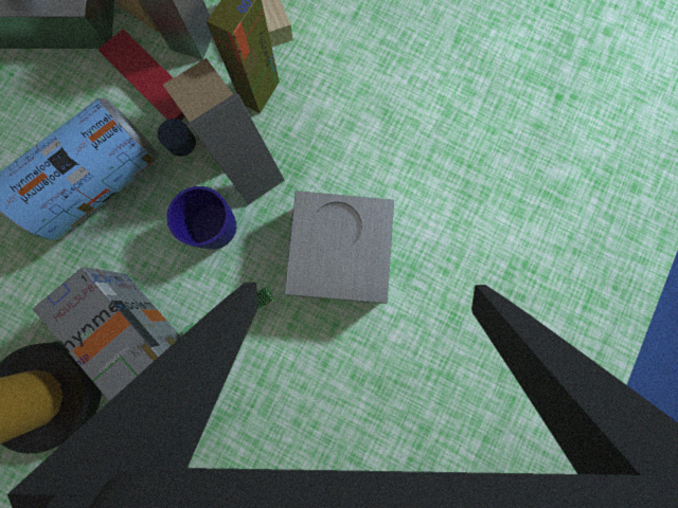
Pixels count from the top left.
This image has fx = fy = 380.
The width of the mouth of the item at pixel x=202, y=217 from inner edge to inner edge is 5 centimeters.
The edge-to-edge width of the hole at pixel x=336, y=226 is 4 centimeters.
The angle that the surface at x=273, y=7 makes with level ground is 0°.
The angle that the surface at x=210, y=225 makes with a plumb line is 90°.
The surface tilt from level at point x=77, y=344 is 0°.
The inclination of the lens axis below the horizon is 82°.
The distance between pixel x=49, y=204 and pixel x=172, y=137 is 12 centimeters.
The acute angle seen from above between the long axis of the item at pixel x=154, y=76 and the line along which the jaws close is 44°.
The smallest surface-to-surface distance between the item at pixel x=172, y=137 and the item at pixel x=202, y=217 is 5 centimeters.
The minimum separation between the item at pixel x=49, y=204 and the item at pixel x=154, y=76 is 3 centimeters.
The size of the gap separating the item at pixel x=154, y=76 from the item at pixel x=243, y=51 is 4 centimeters.
